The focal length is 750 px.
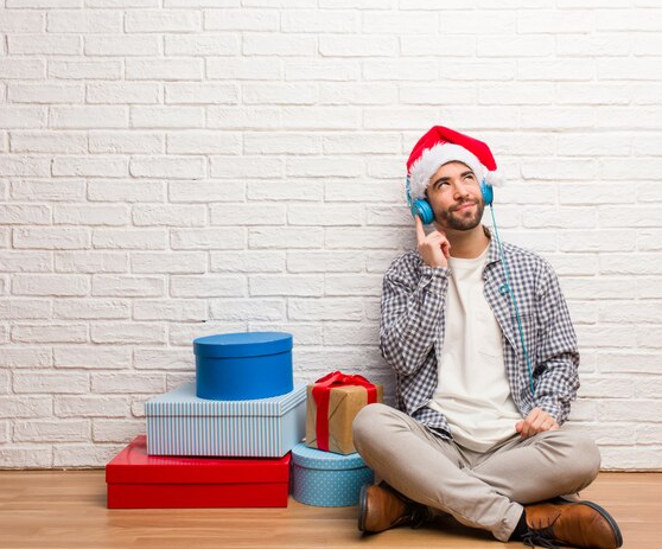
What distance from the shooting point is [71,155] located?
2539 mm

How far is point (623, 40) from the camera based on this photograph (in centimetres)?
246

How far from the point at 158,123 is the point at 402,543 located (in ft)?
5.11

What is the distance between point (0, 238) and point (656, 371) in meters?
2.25

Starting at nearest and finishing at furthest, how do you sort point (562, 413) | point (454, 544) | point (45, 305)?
point (454, 544), point (562, 413), point (45, 305)

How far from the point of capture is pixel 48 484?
2.40 metres

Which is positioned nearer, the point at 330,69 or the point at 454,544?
the point at 454,544

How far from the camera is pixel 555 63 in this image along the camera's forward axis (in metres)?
2.48

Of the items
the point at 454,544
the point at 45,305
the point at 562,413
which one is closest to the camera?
the point at 454,544

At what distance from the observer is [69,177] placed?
2.54 m

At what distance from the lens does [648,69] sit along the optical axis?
97.0 inches

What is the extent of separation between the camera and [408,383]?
7.44ft

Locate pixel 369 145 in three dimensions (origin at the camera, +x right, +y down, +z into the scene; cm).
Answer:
(13, -43, 251)

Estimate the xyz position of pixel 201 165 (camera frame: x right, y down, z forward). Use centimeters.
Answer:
(-44, -37, 253)

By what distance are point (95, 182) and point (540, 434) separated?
1641 millimetres

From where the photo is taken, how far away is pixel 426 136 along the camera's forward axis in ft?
7.70

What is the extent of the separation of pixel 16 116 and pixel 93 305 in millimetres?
687

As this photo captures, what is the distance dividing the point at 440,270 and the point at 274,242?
627 mm

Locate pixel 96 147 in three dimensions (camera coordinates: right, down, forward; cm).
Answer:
(-79, -43, 254)

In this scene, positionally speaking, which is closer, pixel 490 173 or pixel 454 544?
pixel 454 544

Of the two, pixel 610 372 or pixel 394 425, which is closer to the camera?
pixel 394 425

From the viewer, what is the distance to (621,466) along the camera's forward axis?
249 centimetres

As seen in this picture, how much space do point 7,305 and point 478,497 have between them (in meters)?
1.69
